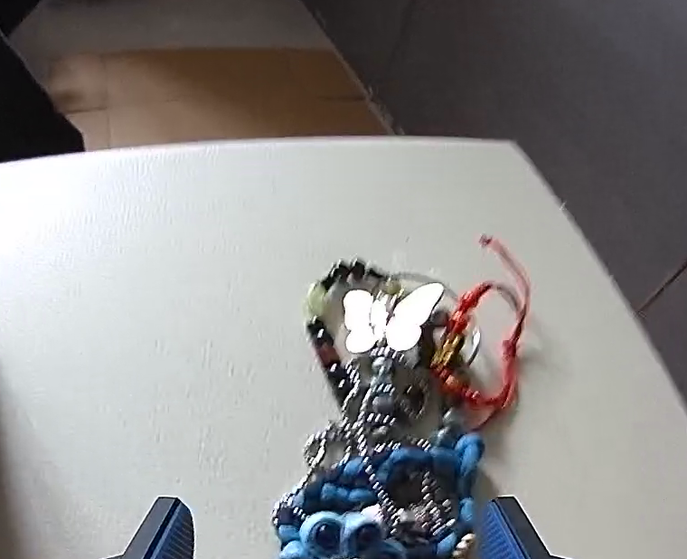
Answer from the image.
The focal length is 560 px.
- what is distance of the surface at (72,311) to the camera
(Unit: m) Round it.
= 0.19
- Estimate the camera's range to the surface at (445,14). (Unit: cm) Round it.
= 88
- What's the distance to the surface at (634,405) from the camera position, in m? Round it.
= 0.22
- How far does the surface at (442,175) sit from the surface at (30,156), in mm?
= 639
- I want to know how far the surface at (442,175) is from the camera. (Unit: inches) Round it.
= 11
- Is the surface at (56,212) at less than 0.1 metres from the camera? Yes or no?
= no
